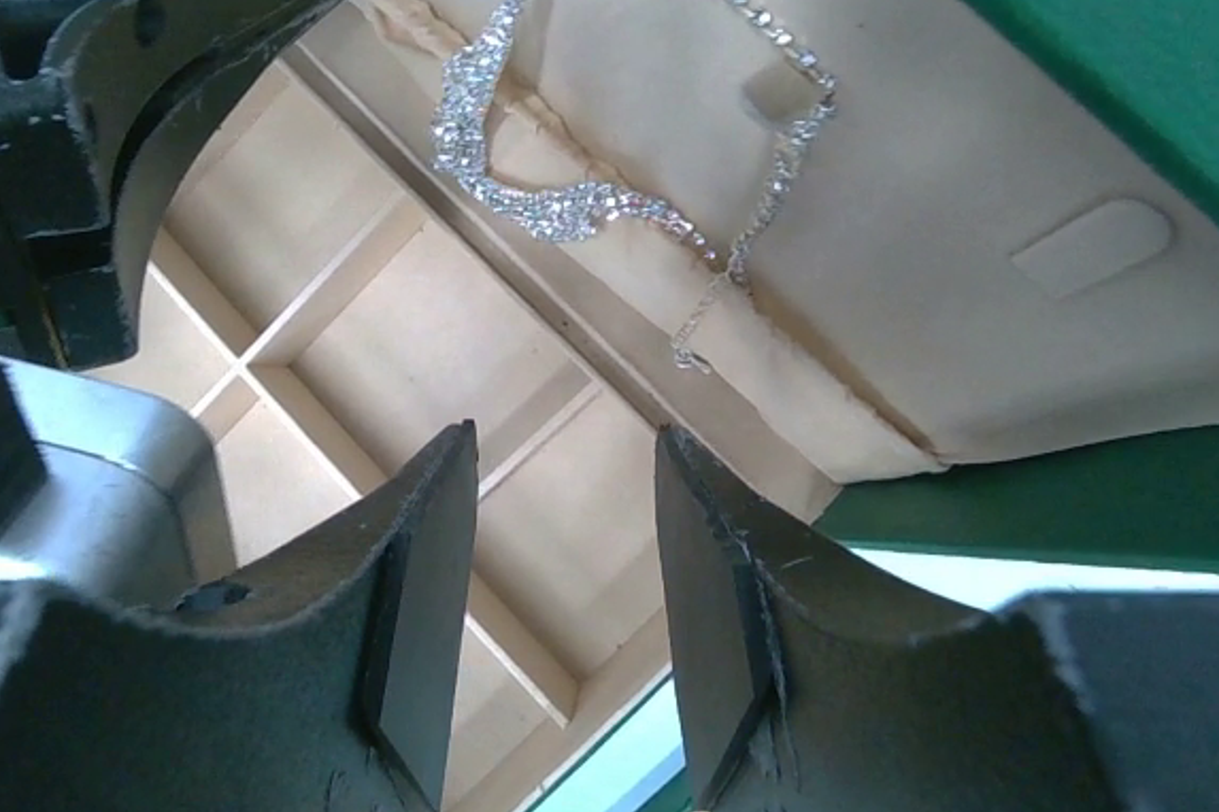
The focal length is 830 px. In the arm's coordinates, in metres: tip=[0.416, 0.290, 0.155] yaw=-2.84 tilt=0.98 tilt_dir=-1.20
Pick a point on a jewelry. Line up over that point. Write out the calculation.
Jewelry: at (564, 213)
Going straight down, the gripper lands at: (602, 404)
Offset right in the picture ≈ -0.003 m
Offset up in the picture ≈ 0.045 m
Picture right, in the arm's axes = (cos(yaw), sin(yaw)) = (cos(-2.84), sin(-2.84)) = (-0.955, -0.297)
Picture up, in the arm's axes = (-sin(yaw), cos(yaw)) = (0.297, -0.955)
Move = offset right × picture right + offset up × picture up = -0.003 × (-0.955, -0.297) + 0.045 × (0.297, -0.955) = (0.016, -0.042) m
Target = tip + move = (0.416, 0.290) + (0.016, -0.042) = (0.432, 0.248) m
Length of the move = √(0.016² + (-0.042)²) = 0.045 m
Lined up before moving (within 0.02 m)? 0.045 ≥ 0.02, so no
